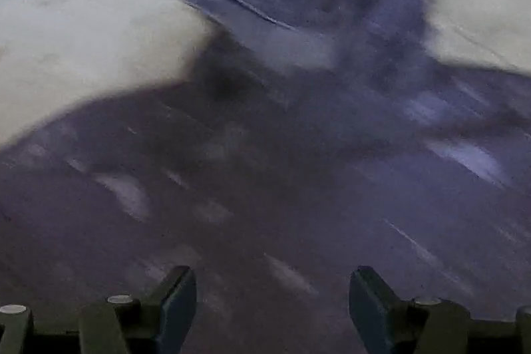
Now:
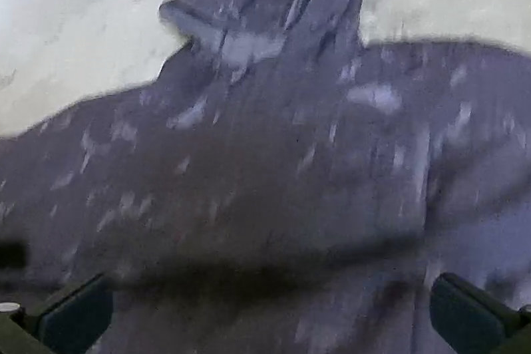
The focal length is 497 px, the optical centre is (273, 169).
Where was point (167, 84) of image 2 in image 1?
[192, 89]
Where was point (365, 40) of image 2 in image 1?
[437, 57]
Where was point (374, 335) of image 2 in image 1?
out of view
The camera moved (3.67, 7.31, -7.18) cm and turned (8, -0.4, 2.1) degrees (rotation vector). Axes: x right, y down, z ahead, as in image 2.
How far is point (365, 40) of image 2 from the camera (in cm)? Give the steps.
In image 1: (437, 57)
Lens distortion: too large to triangulate
Depth ≈ 41.9 cm
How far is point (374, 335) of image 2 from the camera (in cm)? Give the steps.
In image 1: out of view, so can't triangulate
Depth ≈ 19.0 cm
